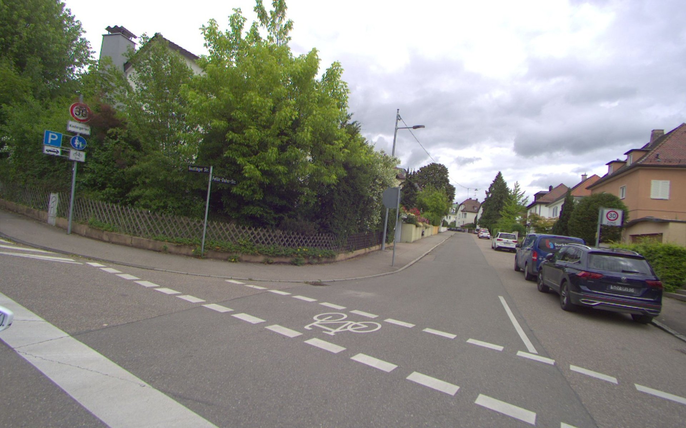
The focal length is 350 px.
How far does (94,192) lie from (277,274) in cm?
713

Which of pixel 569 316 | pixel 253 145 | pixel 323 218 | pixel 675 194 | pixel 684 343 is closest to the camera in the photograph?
pixel 684 343

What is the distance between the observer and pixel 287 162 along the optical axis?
39.0ft

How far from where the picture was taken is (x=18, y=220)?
12.2 metres

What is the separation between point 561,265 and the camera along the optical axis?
968cm

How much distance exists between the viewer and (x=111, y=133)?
37.9 feet

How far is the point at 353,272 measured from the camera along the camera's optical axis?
12.0 meters

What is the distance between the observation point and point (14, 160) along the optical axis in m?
14.1

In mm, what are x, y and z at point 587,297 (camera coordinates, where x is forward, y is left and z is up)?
(8089, -5581, -1631)

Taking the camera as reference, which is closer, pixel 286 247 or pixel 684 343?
pixel 684 343

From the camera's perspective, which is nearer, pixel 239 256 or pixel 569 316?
pixel 569 316

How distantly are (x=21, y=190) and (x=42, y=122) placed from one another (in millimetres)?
3975

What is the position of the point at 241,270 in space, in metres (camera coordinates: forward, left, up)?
(9.74, 2.84, -1.24)

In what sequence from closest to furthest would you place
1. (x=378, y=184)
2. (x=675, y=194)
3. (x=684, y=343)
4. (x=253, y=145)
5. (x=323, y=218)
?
1. (x=684, y=343)
2. (x=253, y=145)
3. (x=323, y=218)
4. (x=378, y=184)
5. (x=675, y=194)

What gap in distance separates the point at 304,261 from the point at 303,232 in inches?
37.5

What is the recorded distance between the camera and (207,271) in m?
8.99

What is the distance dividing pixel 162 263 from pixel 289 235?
406 centimetres

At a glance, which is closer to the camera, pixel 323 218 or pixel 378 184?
pixel 323 218

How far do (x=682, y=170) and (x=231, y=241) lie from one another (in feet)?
112

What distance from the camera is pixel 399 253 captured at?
2023cm

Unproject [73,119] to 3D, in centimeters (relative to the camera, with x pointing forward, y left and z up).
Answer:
(1127, 868, 320)

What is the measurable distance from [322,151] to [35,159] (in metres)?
10.8

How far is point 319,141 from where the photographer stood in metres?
11.6
